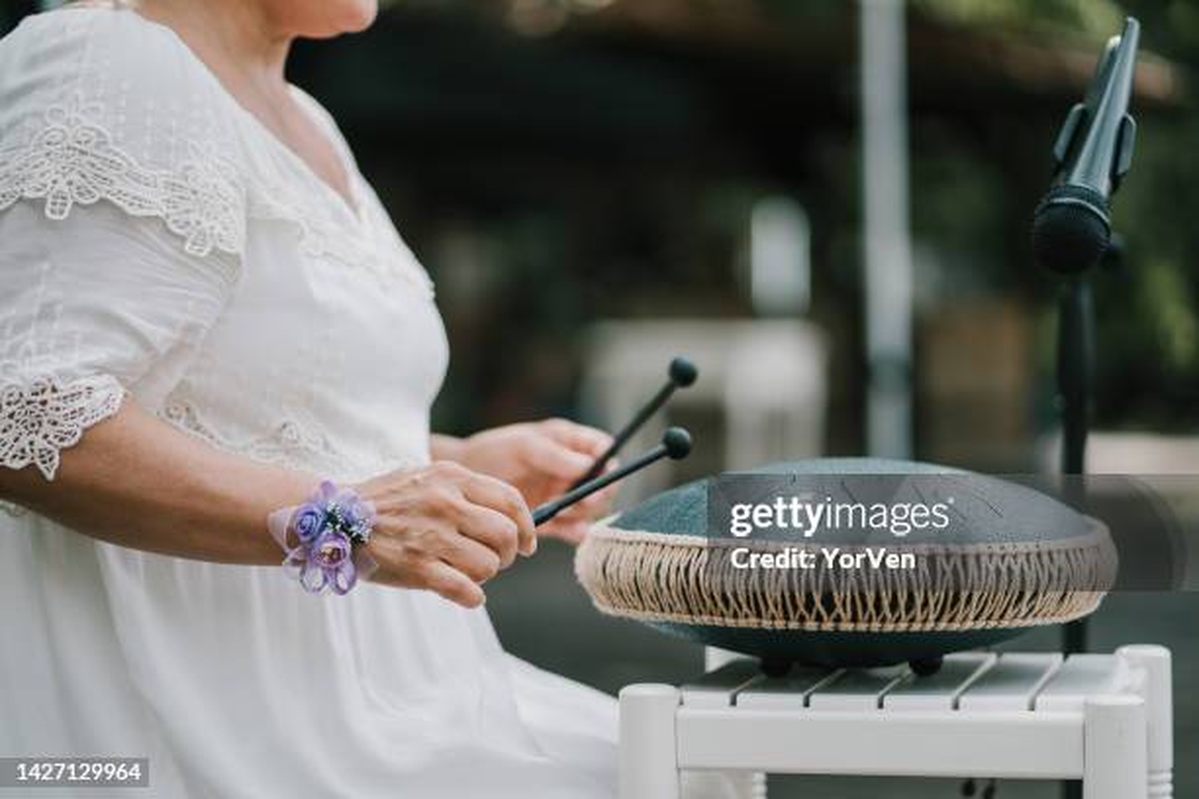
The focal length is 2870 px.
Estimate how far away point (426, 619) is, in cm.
185.0
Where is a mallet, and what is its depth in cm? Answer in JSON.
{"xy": [580, 492], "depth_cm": 173.2}
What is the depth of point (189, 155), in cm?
168.9
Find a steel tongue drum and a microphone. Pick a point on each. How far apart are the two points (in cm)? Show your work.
Steel tongue drum: pixel (847, 561), depth ~ 167.6 cm
Microphone: pixel (1090, 165), depth ~ 171.0 cm
Gap across the image ~ 27.7 cm
Depth gap = 171.0 - 167.6 = 3.4 cm
Total distance = sqrt(gap across the image**2 + depth gap**2) = sqrt(27.7**2 + 3.4**2) = 27.9 cm
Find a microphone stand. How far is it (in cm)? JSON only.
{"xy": [1076, 400], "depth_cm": 220.3}
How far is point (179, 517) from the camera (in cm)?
162.0
